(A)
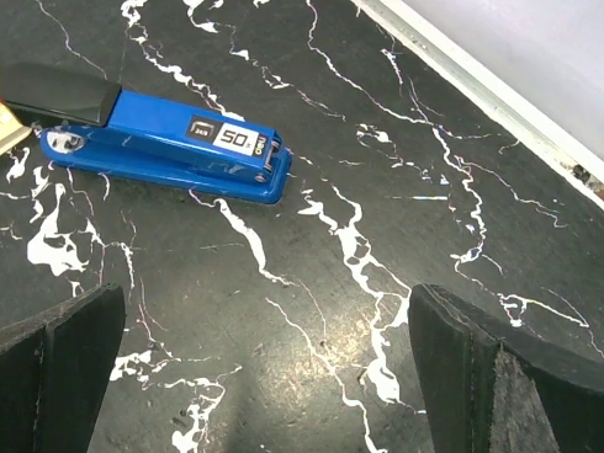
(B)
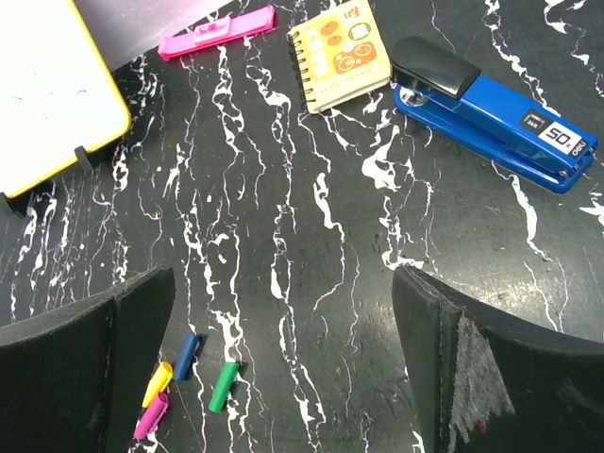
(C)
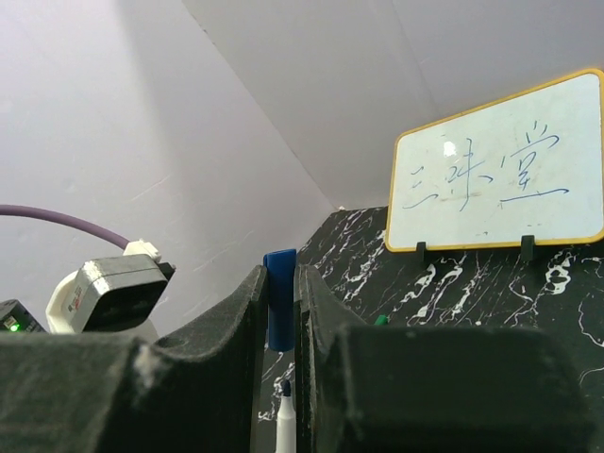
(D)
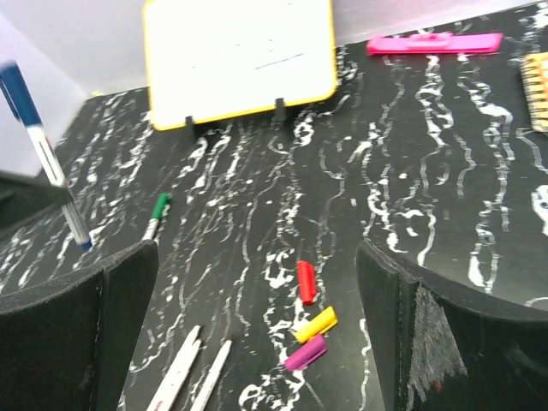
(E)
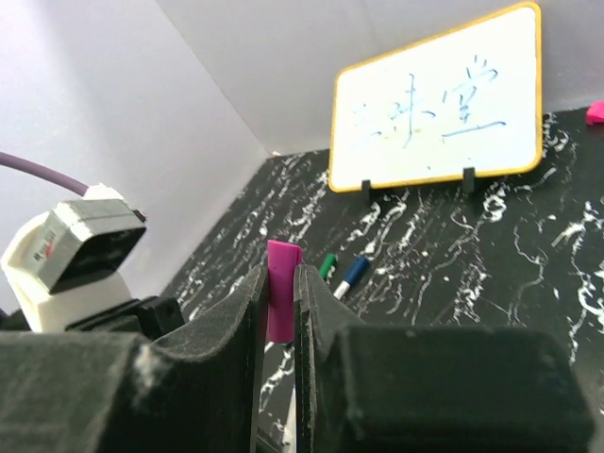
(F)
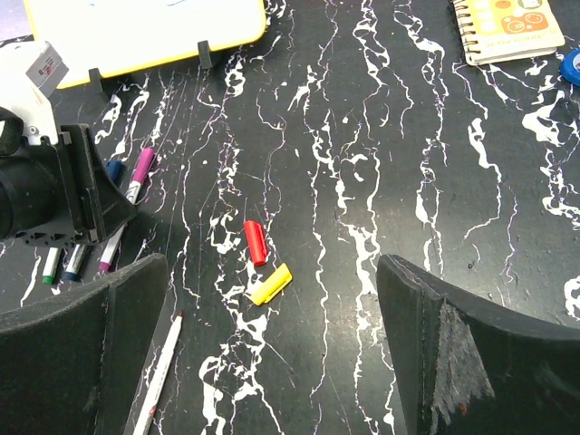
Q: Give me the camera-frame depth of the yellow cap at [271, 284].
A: around 304 millimetres
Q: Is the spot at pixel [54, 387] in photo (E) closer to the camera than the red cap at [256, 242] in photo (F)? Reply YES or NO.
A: YES
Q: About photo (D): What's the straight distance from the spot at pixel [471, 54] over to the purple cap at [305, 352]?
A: around 402 millimetres
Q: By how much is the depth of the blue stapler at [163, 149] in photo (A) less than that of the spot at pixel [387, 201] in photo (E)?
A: 307 millimetres
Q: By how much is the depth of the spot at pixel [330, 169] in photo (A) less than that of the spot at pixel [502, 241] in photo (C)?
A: 189 millimetres
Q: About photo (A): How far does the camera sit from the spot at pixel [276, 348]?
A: around 236 millimetres
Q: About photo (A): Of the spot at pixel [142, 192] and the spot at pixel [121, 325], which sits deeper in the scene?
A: the spot at pixel [142, 192]
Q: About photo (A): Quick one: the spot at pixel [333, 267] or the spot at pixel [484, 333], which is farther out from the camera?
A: the spot at pixel [333, 267]
